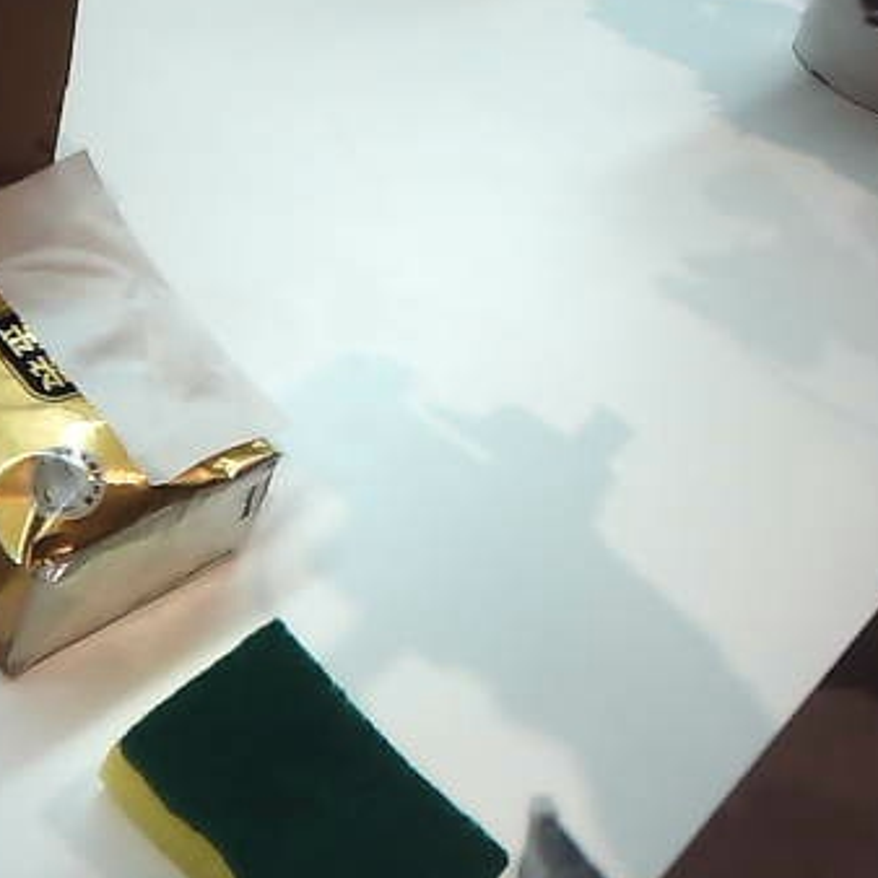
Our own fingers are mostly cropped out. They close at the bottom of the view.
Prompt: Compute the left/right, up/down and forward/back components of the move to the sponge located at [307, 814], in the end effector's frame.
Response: Right: 0.2 inches / down: 7.6 inches / forward: 6.8 inches

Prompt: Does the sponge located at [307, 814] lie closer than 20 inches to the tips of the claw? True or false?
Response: True

